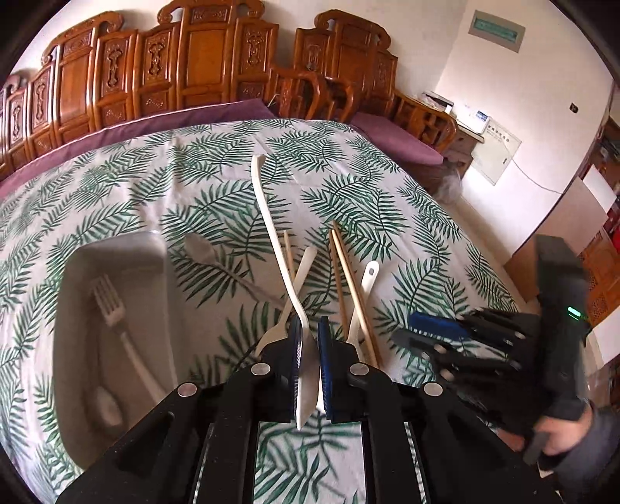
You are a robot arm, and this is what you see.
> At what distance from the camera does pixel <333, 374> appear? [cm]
Maybe 8.1 cm.
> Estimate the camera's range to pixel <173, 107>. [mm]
The camera is 796 mm from pixel <173, 107>.
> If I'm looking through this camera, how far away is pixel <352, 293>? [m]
0.251 m.
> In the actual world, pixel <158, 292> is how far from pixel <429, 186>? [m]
1.300 m or so.
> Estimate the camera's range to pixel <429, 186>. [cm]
Somewhere near 112.5 cm.
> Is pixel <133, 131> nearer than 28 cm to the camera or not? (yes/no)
no
